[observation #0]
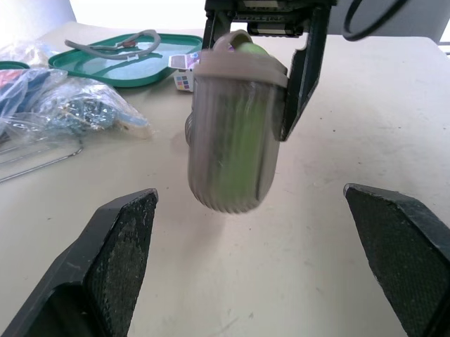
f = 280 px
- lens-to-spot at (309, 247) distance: 7.5 inches
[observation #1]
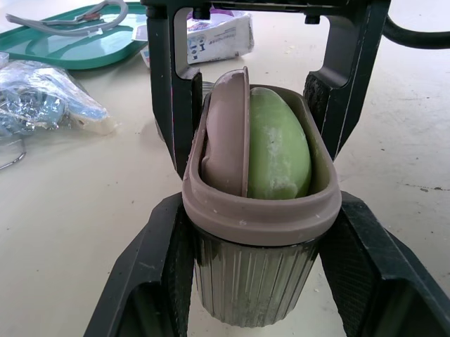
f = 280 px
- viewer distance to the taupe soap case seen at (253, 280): 3.0 inches
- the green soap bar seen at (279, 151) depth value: 2.8 inches
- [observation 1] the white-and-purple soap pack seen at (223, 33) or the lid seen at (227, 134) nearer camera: The lid
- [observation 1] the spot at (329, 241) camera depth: 3.2 inches
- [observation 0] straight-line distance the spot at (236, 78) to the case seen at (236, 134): 1.0 inches
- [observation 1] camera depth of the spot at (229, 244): 2.6 inches
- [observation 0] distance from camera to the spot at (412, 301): 2.6 inches
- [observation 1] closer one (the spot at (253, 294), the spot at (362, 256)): The spot at (362, 256)
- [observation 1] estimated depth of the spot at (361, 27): 3.3 inches
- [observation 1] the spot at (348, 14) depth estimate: 3.4 inches
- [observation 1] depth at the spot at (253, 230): 2.4 inches
